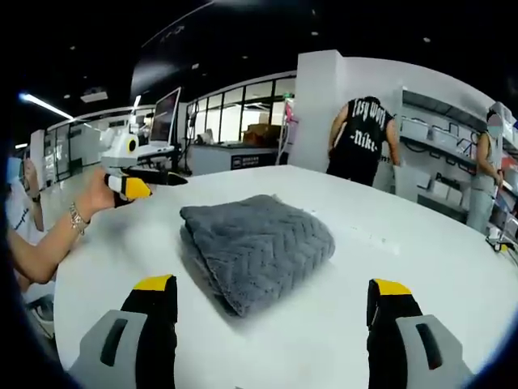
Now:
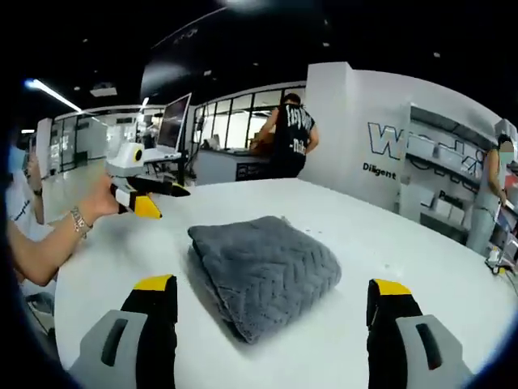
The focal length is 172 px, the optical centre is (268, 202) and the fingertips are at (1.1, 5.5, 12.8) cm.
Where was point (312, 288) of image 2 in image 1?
[303, 259]
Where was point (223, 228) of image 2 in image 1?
[214, 207]
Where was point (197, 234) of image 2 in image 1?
[188, 213]
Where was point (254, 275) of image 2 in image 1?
[242, 246]
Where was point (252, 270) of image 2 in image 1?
[241, 241]
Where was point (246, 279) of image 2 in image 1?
[235, 250]
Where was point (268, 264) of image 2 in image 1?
[256, 235]
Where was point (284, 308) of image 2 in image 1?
[274, 277]
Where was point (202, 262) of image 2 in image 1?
[193, 239]
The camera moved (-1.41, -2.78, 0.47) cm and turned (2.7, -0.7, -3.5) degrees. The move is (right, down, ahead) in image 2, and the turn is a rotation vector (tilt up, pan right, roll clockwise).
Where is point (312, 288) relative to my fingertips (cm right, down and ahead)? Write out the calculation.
In image 1: (303, 259)
Lens distortion: too large to triangulate
Depth ~ 19.2 cm
Right of the camera ~ 5.5 cm
Down from the camera ~ 10.8 cm
Offset = (right, down, depth) - fingertips = (5.5, 10.8, 19.2) - (1.1, 5.5, 12.8) = (4.4, 5.3, 6.4) cm
If I closed now, would that point be between the fingertips? no
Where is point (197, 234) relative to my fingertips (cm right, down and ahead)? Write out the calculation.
In image 1: (188, 213)
Lens distortion: too large to triangulate
Depth ~ 24.1 cm
Right of the camera ~ -10.7 cm
Down from the camera ~ 4.9 cm
Offset = (right, down, depth) - fingertips = (-10.7, 4.9, 24.1) - (1.1, 5.5, 12.8) = (-11.8, -0.6, 11.3) cm
If I closed now, would that point be between the fingertips? no
